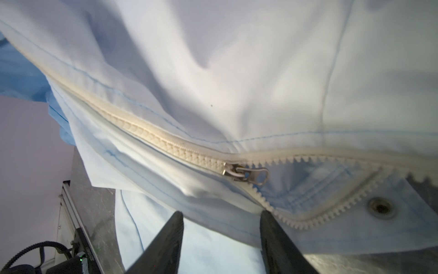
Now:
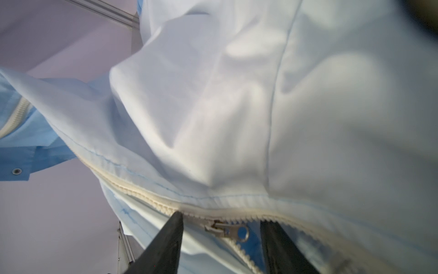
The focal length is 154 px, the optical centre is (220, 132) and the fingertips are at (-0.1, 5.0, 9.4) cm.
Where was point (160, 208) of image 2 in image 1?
[169, 148]
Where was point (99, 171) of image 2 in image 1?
[80, 92]
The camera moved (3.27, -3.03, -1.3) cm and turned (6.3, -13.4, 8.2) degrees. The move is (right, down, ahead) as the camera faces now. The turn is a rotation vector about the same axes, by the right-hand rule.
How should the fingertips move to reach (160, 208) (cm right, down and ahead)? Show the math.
Match in image 1: (169, 148)
Lens distortion: small
With the camera's turn undone = (169, 148) rotated by (-6.3, 13.4, -8.2) degrees = (210, 169)
Shift in x = 210 - 160 = 50 px
Pixels from centre = 210 - 220 = -10 px
Depth = (focal length * move right - pixels from centre * move ahead) / shift = (154 * 3.27 - (-10) * (-1.3)) / 50 = (503.58 - 13) / 50 = 490.58 / 50 = 9.8 cm
Right of the camera ~ -3.9 cm
Down from the camera ~ 4.6 cm
Offset = (right, down, depth) - fingertips = (-3.9, 4.6, 9.8) - (-0.1, 5.0, 9.4) = (-3.8, -0.4, 0.4) cm
Between the fingers? maybe
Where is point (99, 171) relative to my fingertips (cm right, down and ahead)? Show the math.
Match in image 1: (80, 92)
Lens distortion: small, but non-square pixels can throw off triangulation
Depth ~ 10.9 cm
Right of the camera ~ -8.6 cm
Down from the camera ~ 2.6 cm
Offset = (right, down, depth) - fingertips = (-8.6, 2.6, 10.9) - (-0.1, 5.0, 9.4) = (-8.5, -2.4, 1.5) cm
Between the fingers? no
